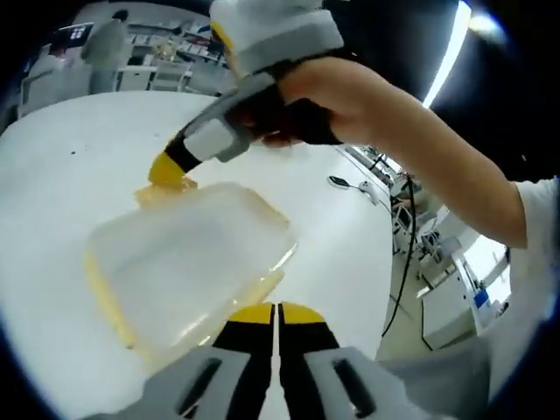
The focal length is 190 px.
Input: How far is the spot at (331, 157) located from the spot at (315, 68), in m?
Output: About 0.960 m, straight-line.
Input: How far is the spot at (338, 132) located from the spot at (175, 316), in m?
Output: About 0.203 m, straight-line.
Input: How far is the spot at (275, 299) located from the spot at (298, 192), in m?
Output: About 0.284 m, straight-line.
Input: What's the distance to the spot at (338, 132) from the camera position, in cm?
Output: 11.5 cm, roughly.
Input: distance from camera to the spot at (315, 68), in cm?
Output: Looks like 7.3 cm.
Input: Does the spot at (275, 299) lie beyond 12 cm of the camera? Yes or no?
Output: Yes.
